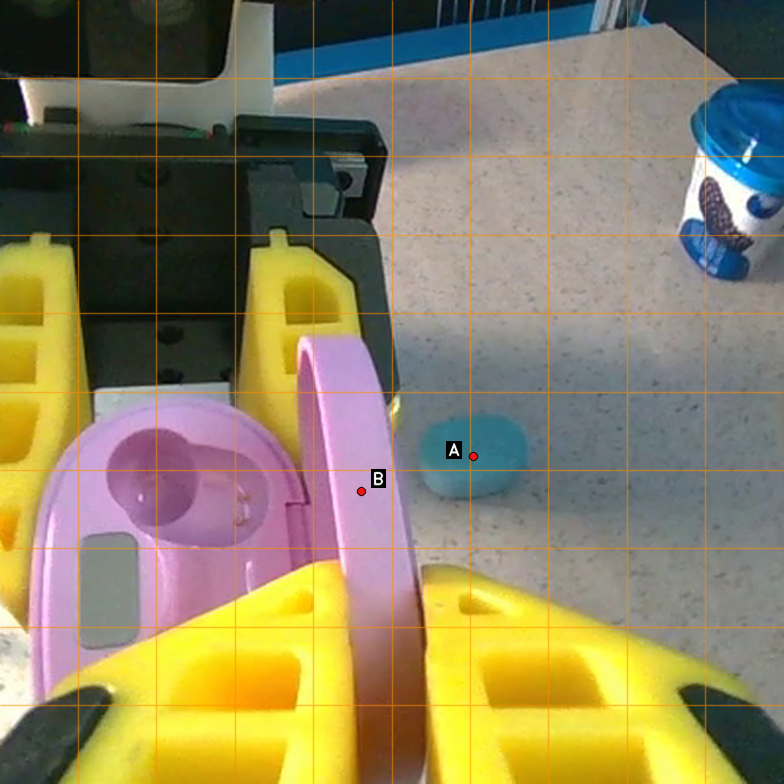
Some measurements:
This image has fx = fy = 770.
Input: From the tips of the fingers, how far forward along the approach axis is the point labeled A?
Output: 26.8 centimetres.
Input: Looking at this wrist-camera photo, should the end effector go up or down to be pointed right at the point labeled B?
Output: Up.
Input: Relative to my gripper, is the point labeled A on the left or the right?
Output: Right.
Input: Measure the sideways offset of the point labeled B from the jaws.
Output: 0.3 centimetres to the left.
